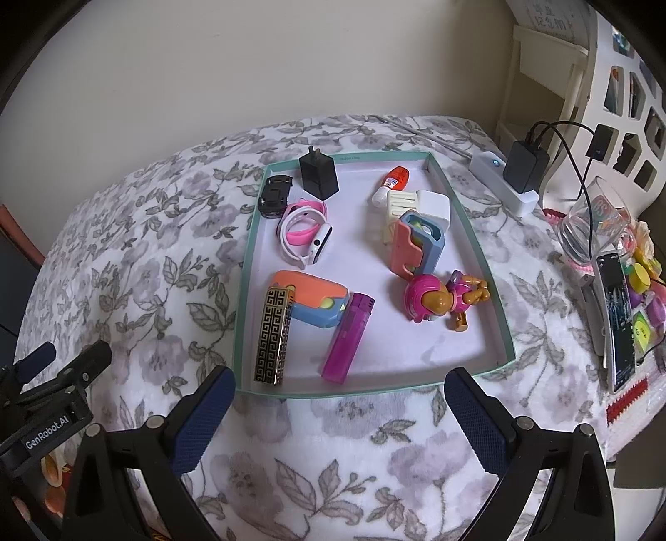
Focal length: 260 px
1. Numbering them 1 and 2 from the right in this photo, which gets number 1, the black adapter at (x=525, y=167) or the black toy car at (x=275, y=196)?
The black adapter.
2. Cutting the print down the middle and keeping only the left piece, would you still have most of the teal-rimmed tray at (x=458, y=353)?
No.
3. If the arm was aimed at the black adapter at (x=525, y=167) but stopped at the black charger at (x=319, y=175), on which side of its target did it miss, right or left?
Left.
